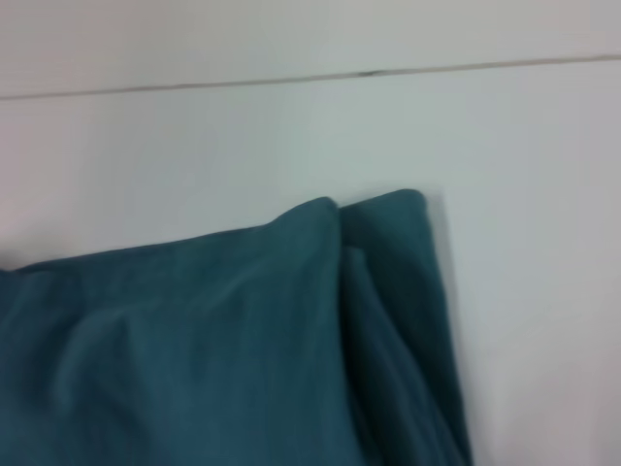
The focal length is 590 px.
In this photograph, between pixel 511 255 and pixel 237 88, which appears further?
pixel 237 88

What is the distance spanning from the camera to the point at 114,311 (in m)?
0.29

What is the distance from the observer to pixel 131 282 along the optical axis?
11.88 inches

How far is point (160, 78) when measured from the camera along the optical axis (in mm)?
355

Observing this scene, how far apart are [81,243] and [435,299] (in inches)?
7.47

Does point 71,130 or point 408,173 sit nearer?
point 408,173

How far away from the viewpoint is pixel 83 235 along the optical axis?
0.32 metres

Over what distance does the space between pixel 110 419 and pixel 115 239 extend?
9.3 cm

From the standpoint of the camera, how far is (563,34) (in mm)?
297

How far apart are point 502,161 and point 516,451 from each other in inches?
5.04

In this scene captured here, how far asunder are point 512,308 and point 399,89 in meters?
0.13

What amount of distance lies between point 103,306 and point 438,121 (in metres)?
0.19

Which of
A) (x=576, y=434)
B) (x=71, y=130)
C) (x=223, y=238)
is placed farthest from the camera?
(x=71, y=130)

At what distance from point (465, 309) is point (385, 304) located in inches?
1.34

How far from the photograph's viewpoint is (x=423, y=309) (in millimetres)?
256

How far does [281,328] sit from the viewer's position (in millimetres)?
268

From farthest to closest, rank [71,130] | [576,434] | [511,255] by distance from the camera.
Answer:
[71,130] > [511,255] > [576,434]

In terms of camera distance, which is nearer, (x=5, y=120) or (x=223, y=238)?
(x=223, y=238)

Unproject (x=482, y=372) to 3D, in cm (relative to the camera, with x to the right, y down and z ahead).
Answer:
(6.7, 5.6, 23.9)

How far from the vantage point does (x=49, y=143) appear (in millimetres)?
355

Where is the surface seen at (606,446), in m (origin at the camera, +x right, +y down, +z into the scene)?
(0.107, 0.078, 0.219)

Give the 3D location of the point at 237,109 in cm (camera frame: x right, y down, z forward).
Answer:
(-4.5, -7.0, 33.0)

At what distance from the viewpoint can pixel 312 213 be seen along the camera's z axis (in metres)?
0.29
